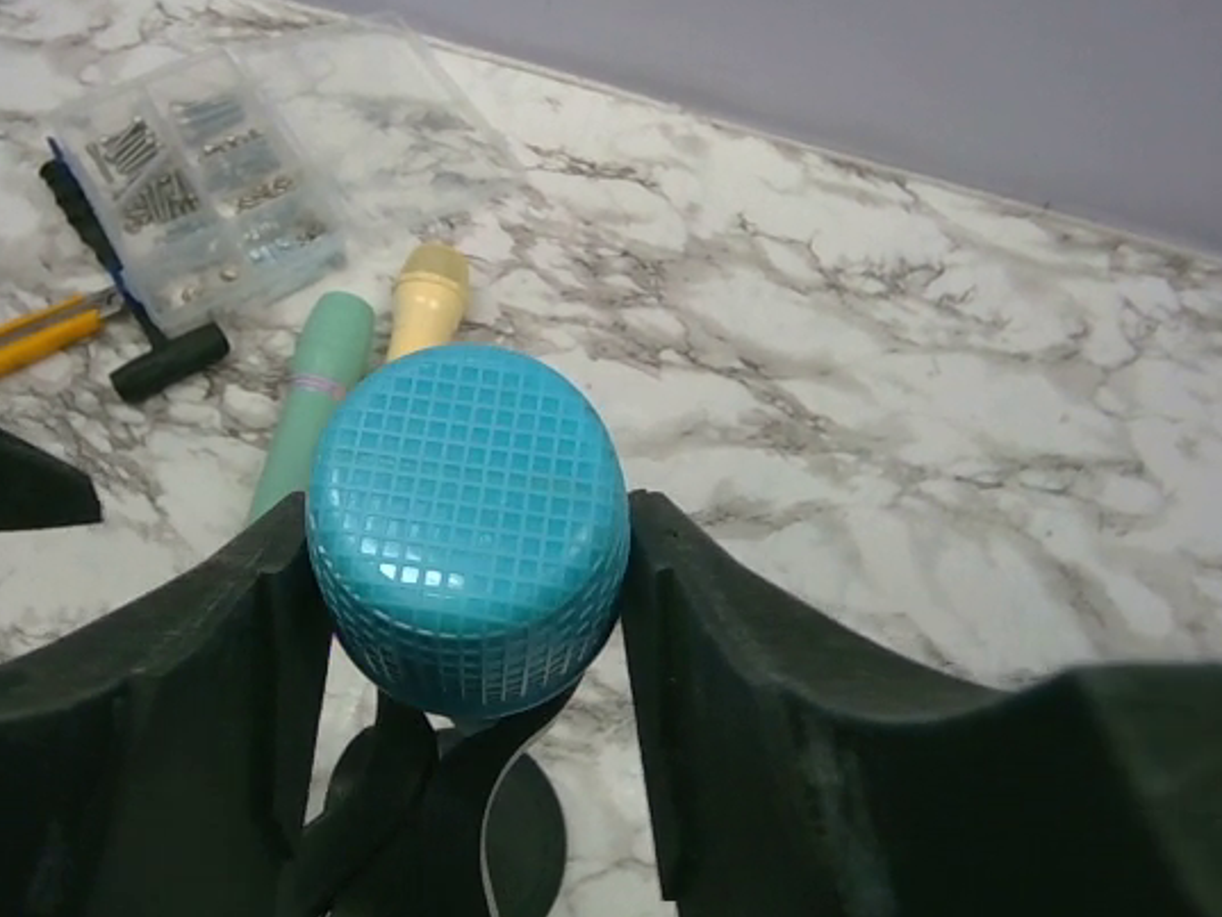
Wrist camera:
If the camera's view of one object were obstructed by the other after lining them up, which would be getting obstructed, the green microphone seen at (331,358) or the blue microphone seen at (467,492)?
the green microphone
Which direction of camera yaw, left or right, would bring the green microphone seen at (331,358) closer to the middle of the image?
left
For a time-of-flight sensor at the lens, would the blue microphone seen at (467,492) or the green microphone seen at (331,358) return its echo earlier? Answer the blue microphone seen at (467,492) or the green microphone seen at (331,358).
the blue microphone
